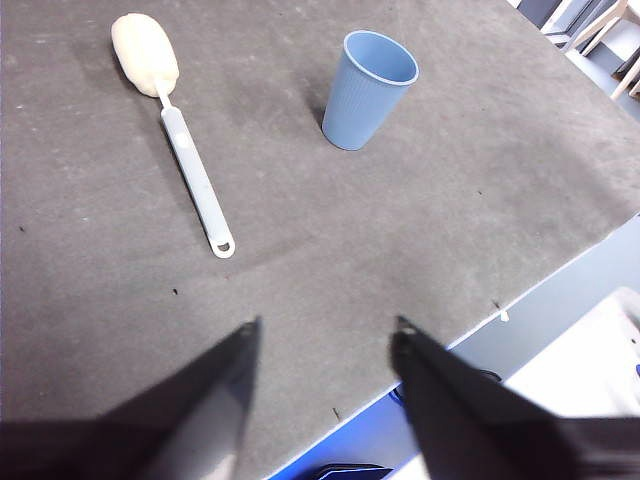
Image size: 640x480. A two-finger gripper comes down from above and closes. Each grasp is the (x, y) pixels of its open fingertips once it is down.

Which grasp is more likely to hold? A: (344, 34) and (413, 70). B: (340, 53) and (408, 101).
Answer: B

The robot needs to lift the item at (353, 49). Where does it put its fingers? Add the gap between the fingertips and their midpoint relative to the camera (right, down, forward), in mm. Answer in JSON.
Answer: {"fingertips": [[334, 57], [409, 97]], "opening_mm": 90, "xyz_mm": [48, -174, 486]}

